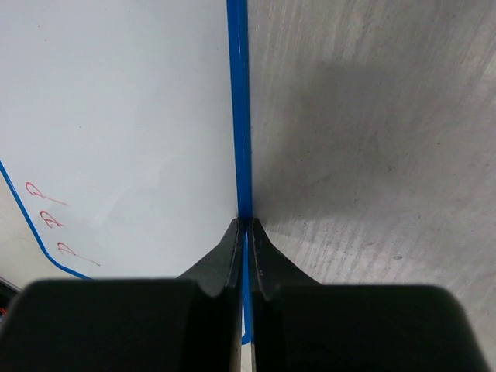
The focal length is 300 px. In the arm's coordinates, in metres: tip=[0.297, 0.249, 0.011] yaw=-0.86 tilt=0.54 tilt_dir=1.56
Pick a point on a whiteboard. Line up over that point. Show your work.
Whiteboard: at (118, 147)
Where the gripper would land: (249, 220)
Error right in the image ~ -0.080 m
Error up in the image ~ 0.027 m
Image right, in the arm's axes = (cos(yaw), sin(yaw)) = (cos(-0.86), sin(-0.86)) = (0.652, -0.758)
Image up, in the arm's axes = (-sin(yaw), cos(yaw)) = (0.758, 0.652)
Move = error right * image right + error up * image up = -0.080 * (0.652, -0.758) + 0.027 * (0.758, 0.652) = (-0.032, 0.078) m
Goal = tip + move = (0.297, 0.249) + (-0.032, 0.078) = (0.265, 0.327) m
Distance to move = sqrt((-0.032)**2 + 0.078**2) = 0.084 m
Lined up already (within 0.02 m)? 0.084 >= 0.02, so no
